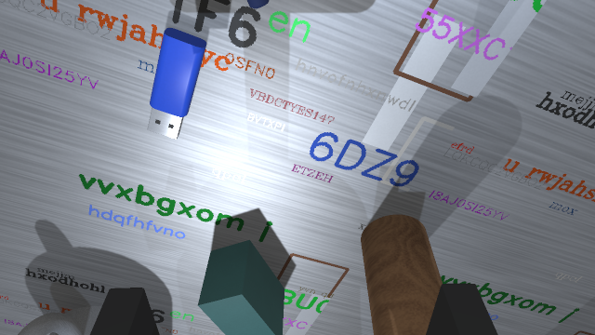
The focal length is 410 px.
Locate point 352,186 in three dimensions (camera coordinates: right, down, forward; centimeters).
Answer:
(2.5, 0.9, 19.0)

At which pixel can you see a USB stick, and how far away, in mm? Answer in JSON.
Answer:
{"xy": [175, 81], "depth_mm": 151}

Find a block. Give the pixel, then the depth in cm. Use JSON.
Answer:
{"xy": [242, 292], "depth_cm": 18.7}

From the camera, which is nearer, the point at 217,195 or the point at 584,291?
the point at 217,195

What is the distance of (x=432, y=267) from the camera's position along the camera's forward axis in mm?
179

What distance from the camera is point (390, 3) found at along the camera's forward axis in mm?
140

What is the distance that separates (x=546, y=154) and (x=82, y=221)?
217 mm

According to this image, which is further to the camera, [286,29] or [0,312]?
[0,312]

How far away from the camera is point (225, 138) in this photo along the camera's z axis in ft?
0.573

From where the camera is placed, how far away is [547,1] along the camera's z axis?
0.456 feet

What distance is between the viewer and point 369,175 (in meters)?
0.185

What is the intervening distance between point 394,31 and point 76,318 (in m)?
0.236

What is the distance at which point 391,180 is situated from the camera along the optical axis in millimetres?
187

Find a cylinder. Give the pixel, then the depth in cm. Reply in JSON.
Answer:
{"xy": [400, 275], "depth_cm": 17.2}

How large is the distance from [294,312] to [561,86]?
0.596 ft

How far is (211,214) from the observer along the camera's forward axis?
0.202 meters

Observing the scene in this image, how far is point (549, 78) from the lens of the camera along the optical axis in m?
0.156

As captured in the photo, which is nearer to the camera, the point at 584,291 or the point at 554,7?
the point at 554,7

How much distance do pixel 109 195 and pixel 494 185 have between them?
7.01 inches

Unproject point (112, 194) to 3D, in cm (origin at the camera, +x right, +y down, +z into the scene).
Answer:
(-8.7, 1.3, 19.5)
